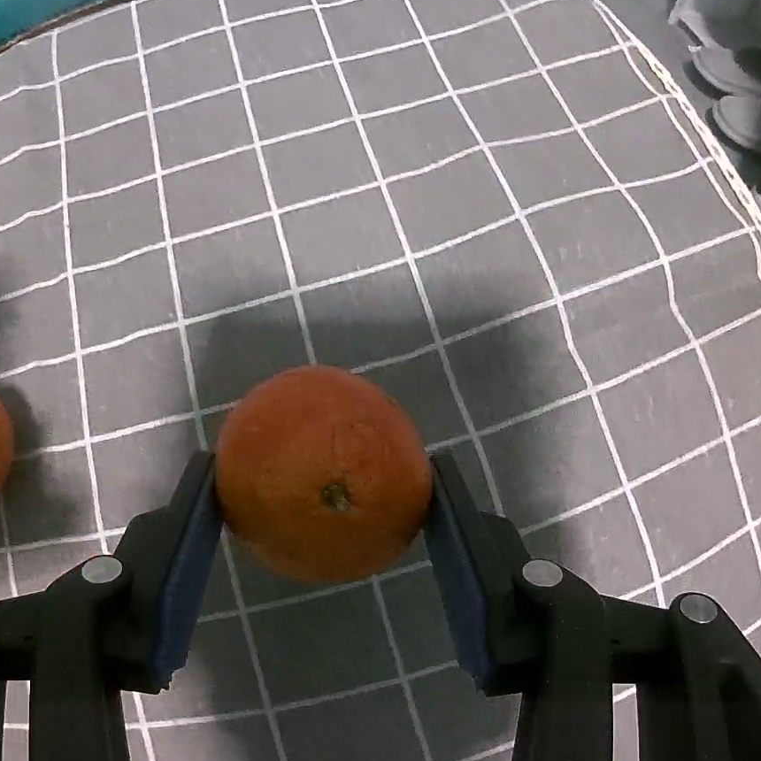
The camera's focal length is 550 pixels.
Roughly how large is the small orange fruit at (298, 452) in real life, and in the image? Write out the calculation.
Real size ≈ 4.3 cm
Edges: (244, 398), (400, 554)
Apparent size = √((400 − 244)² + (554 − 398)²) = 221 px
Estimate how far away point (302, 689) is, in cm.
13.5
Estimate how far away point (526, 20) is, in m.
0.197
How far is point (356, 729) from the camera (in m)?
0.128
